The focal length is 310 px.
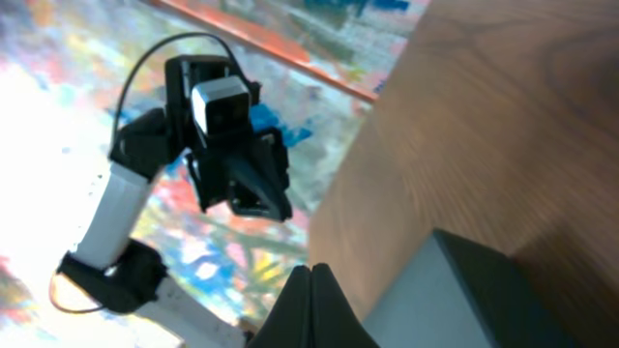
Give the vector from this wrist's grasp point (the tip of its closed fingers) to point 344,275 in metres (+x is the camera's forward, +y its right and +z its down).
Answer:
(0.537, 0.077, 0.174)

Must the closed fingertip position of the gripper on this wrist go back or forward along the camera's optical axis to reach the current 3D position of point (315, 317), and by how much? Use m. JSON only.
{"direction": "back", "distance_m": 0.029}

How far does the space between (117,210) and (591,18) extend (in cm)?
56.7

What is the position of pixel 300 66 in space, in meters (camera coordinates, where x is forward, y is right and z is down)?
(1.080, -0.022, -0.366)

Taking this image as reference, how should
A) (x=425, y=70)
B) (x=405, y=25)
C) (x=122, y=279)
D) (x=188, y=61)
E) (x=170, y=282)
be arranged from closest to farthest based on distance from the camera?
(x=188, y=61), (x=122, y=279), (x=170, y=282), (x=425, y=70), (x=405, y=25)

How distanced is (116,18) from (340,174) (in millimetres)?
881

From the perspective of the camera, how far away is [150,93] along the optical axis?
42.08 inches

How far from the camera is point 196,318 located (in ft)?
1.773

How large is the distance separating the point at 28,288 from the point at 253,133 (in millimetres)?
2000

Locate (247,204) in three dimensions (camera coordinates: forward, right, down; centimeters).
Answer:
(30.0, -5.7, 3.0)

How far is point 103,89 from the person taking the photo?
3.671 feet

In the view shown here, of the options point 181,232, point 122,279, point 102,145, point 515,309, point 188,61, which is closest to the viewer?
point 515,309

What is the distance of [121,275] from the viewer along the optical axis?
1.483ft

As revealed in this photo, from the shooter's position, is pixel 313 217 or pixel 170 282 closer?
pixel 170 282

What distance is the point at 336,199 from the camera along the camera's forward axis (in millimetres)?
879

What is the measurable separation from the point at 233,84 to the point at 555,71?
1.084 feet

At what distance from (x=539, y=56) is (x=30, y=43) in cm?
142.5

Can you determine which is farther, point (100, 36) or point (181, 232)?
point (181, 232)

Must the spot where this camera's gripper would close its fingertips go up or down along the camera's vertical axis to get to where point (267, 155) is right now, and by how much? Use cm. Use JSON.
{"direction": "up", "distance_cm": 5.1}

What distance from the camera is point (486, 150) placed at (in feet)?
1.250

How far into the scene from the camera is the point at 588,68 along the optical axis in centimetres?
29.2

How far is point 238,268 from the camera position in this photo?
4.812 feet

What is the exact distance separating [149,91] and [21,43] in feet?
1.499

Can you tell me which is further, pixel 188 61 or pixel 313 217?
pixel 313 217

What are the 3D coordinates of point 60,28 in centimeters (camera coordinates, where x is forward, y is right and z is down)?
(102.8, -81.5, -47.7)

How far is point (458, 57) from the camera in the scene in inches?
20.96

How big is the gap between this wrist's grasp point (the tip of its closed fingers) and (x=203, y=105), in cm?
19.8
